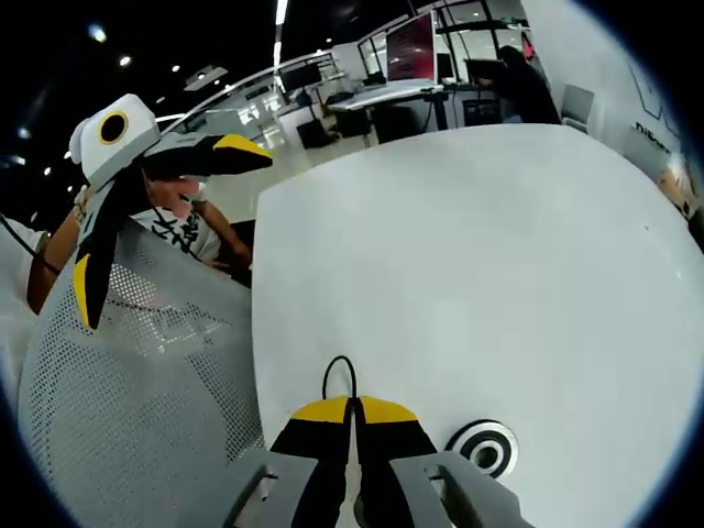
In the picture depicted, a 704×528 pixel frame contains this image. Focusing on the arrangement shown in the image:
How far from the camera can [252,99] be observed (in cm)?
331.9

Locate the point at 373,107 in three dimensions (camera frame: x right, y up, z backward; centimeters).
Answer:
(4.5, 41.1, -44.2)

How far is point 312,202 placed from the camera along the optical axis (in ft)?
1.089

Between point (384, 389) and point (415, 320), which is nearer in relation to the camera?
point (384, 389)

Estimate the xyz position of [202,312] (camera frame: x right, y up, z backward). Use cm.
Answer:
(-15.0, -3.3, -19.3)

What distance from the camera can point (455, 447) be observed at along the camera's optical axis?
0.301 ft

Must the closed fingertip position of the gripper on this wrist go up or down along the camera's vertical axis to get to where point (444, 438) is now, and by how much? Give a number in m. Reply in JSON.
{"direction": "down", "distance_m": 0.035}

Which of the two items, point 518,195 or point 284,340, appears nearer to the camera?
point 284,340

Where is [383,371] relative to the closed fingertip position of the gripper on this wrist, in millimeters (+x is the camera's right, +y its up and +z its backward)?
(16, -1, -24)

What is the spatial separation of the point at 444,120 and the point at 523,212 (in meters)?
0.555

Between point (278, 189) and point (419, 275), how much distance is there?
342 millimetres

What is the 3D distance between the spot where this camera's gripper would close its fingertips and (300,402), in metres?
0.054

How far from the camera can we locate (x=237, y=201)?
7.973 feet

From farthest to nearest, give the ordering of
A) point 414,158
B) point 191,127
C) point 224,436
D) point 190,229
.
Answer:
point 191,127 > point 190,229 > point 414,158 > point 224,436

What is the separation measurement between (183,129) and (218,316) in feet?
18.587

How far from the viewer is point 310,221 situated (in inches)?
11.65

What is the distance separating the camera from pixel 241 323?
0.743ft

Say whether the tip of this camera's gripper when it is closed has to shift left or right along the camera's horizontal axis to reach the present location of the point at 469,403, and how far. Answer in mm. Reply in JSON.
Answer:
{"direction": "right", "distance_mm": 68}

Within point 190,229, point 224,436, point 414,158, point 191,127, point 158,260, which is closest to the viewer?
point 224,436

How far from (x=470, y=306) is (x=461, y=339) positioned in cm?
2.9

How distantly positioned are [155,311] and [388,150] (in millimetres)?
466

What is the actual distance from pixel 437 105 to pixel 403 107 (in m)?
1.641

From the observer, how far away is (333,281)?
0.216 metres

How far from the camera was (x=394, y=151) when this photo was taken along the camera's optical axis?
15.93 inches

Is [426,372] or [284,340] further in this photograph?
[284,340]

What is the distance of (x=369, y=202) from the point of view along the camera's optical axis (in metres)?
0.291

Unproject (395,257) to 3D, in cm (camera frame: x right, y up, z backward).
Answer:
(3.8, 2.0, -21.6)
